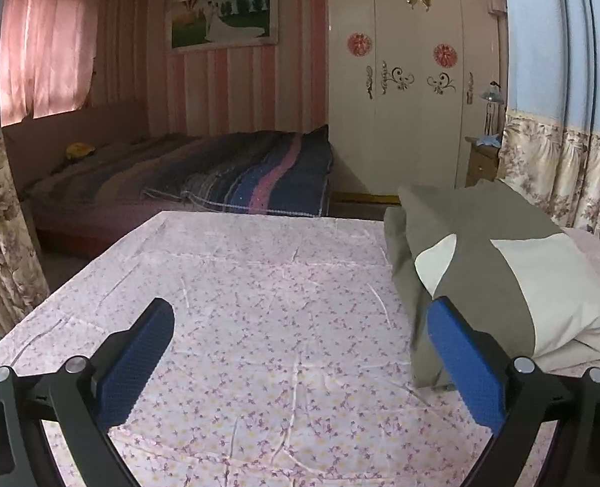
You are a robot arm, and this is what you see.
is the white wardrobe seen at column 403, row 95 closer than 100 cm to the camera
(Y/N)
N
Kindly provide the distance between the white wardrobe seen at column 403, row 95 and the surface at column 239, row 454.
Looks like 268 cm.
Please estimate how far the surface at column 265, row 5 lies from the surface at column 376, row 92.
Just about 157 cm.
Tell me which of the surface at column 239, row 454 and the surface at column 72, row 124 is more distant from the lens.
The surface at column 72, row 124, it's more distant.
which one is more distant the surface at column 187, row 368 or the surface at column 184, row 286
Looks like the surface at column 184, row 286.
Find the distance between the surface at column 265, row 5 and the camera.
I'd say 248 cm.
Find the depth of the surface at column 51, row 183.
I'd say 161 cm.
